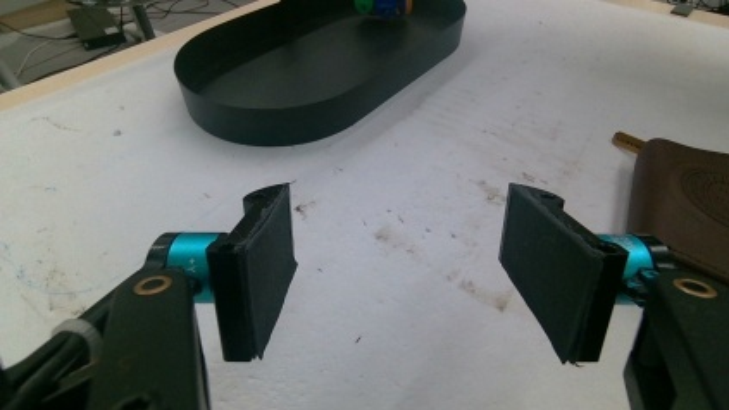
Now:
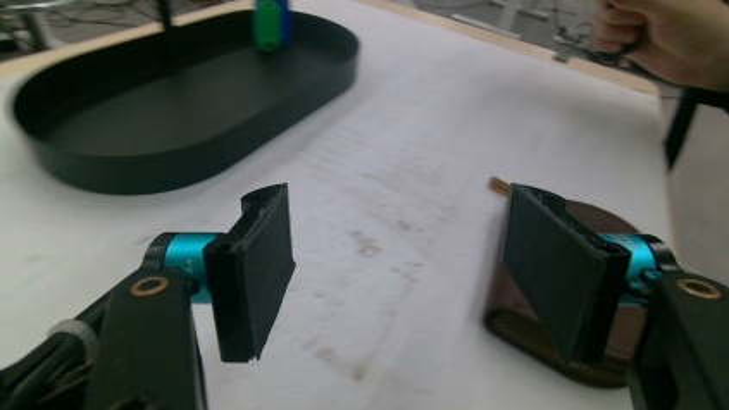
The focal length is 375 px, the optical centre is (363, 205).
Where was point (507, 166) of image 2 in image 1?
[629, 121]
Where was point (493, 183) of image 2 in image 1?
[618, 138]
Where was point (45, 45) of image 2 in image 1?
[153, 34]
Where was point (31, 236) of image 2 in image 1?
[201, 179]
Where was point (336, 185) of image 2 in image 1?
[455, 139]
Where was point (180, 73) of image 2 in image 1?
[294, 41]
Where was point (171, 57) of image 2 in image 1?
[287, 27]
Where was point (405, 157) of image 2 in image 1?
[520, 114]
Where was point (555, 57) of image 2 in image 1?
[673, 11]
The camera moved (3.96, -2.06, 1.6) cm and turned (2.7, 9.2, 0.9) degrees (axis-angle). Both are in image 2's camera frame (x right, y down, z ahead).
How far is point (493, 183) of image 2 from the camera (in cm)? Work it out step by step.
In image 1: (618, 138)
Lens distortion: small
Without the rotation = (618, 138) rotated by (-2.7, -9.2, -0.9) degrees = (536, 158)
Parallax in x = 536 - 493 = 43 px
Pixels from centre = 536 - 363 = 173 px
Depth = (focal length × move right - pixels from centre × move ahead) / parallax = (375 × 3.96 - 173 × 1.6) / 43 = (1485 - 276.8) / 43 = 1208.2 / 43 = 28.1 cm
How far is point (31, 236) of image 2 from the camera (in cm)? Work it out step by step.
In image 1: (201, 179)
Lens distortion: small
Without the rotation = (201, 179) rotated by (-2.7, -9.2, -0.9) degrees = (124, 198)
Parallax in x = 124 - 31 = 93 px
Pixels from centre = 124 - 363 = -239 px
Depth = (focal length × move right - pixels from centre × move ahead) / parallax = (375 × 3.96 - (-239) × 1.6) / 93 = (1485 - (-382.4)) / 93 = 1867.4 / 93 = 20.1 cm
